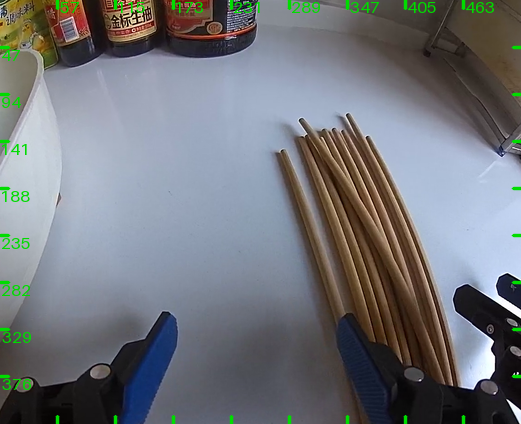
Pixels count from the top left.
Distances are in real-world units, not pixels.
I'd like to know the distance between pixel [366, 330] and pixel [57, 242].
8.0 inches
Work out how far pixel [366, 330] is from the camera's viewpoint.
5.6 inches
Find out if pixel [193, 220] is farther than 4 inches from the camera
Yes
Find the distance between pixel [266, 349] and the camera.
5.3 inches
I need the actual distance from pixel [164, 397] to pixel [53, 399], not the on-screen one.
3.0 inches
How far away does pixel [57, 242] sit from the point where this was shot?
6.0 inches
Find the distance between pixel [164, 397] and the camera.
4.6 inches
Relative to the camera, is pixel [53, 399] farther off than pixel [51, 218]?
No
